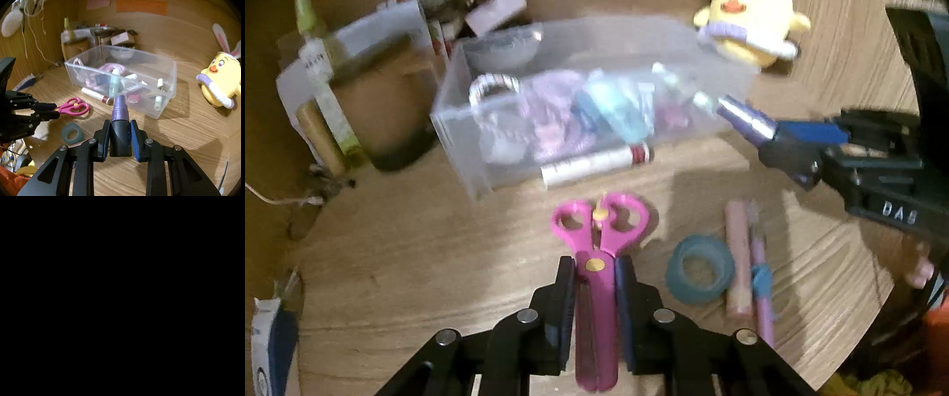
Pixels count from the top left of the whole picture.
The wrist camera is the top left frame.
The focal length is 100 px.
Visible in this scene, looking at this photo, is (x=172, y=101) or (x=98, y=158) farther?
(x=172, y=101)

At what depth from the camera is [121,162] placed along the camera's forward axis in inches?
5.01

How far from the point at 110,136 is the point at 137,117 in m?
0.10

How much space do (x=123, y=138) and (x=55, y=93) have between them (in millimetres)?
252

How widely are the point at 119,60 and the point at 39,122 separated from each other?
11.73 inches

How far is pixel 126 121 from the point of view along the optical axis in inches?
4.34

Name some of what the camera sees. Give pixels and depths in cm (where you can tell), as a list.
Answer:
- clear plastic bin (148, 106)
- yellow chick plush (220, 83)
- scissors (73, 107): 18.7 cm
- purple bottle (119, 108): 12.3 cm

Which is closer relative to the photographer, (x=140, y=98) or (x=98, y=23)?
(x=140, y=98)

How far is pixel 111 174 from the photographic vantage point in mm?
113

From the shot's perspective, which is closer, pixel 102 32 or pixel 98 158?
pixel 98 158

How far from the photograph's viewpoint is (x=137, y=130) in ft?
0.31

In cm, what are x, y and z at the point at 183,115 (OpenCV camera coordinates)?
(14.7, 4.0, 18.8)

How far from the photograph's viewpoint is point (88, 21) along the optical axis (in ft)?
1.19

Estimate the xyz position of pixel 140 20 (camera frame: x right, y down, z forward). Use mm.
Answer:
(79, -300, 275)

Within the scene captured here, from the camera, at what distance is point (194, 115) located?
0.18 m

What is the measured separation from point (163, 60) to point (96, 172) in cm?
30.0

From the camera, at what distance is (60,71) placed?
0.33m

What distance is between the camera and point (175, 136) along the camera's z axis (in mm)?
154
